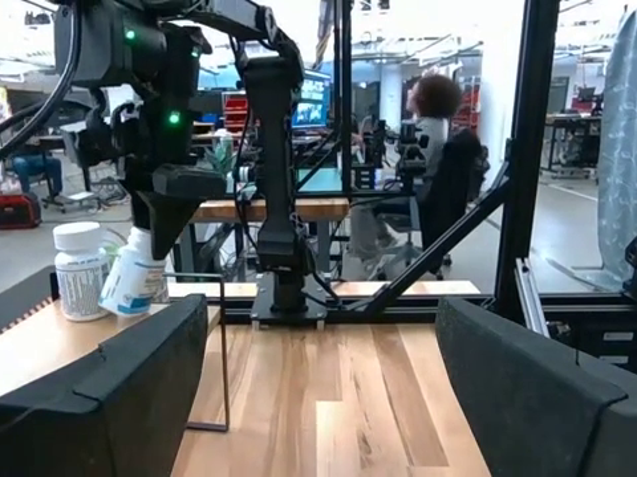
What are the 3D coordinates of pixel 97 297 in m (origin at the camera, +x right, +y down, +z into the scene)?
(-0.223, 0.060, 0.419)

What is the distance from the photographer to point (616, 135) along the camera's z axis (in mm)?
3284

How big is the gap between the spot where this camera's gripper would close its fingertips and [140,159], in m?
0.303

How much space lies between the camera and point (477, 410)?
0.295 feet

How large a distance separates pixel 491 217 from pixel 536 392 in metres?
0.686

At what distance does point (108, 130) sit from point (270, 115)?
28.9 centimetres

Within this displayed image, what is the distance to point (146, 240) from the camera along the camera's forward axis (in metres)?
0.429

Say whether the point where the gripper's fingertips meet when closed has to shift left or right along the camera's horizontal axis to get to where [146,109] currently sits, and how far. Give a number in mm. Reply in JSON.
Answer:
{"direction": "left", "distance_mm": 142}

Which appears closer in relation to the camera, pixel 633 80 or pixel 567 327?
pixel 567 327

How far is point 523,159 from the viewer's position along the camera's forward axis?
2.151 ft

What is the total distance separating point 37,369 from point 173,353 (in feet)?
1.138

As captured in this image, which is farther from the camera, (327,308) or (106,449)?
(327,308)

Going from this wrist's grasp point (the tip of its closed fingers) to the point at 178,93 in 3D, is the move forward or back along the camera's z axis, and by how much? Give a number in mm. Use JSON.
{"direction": "forward", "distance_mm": 228}

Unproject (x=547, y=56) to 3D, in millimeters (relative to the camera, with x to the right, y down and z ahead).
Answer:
(313, -250, 606)

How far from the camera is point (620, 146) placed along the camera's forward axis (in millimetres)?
3243

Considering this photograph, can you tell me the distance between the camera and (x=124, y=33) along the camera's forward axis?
0.304 meters

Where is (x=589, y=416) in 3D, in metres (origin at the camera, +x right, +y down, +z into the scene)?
(0.038, 0.025, 0.062)

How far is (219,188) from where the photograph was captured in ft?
1.275

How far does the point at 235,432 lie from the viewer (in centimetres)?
48.2

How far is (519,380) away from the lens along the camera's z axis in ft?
0.251

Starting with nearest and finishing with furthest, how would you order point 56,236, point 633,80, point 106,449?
point 106,449 < point 56,236 < point 633,80

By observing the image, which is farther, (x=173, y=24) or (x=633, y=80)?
(x=633, y=80)

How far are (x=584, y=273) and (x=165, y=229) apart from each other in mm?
3556

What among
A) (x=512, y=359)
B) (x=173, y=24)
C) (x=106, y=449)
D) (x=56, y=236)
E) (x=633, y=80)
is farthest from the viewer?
(x=633, y=80)

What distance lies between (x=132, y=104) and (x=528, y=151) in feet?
1.820

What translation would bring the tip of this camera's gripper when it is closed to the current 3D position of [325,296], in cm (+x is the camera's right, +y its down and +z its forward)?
(0.9, 8.2, 65.3)

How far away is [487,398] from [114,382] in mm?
69
